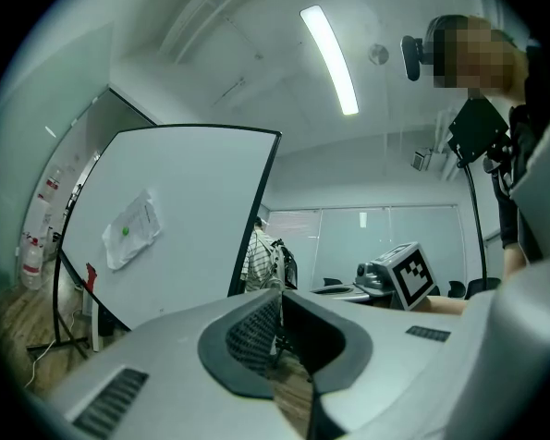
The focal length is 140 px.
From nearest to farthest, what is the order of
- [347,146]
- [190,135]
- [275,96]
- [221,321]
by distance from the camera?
[221,321], [190,135], [275,96], [347,146]

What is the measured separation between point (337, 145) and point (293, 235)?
6.904ft

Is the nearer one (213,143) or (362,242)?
(213,143)

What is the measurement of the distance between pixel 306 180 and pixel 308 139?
0.88 metres

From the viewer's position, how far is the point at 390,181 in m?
1.85

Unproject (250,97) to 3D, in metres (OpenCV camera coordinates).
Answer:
(-0.434, -2.103, 1.931)

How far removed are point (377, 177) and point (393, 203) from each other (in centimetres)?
53.2

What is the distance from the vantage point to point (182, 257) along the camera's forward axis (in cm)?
34.9

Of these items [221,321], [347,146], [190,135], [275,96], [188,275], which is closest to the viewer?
[221,321]

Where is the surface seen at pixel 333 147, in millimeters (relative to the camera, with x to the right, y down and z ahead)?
(1224, -1551, 2623)

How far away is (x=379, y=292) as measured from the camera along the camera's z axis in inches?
5.42

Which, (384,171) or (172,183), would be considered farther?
(384,171)

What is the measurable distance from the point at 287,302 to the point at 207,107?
280.1 centimetres

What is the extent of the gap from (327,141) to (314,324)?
3.14 meters

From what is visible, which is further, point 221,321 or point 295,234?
point 295,234

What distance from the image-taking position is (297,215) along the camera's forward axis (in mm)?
2686

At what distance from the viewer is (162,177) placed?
43.2cm

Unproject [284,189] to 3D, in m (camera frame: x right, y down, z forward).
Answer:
(0.205, -0.700, 3.086)

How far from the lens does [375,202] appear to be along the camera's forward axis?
192.1 centimetres

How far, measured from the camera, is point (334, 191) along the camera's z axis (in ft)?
7.82

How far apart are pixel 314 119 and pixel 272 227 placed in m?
2.27

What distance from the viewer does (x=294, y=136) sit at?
2.61 meters

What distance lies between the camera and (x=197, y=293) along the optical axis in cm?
32.0
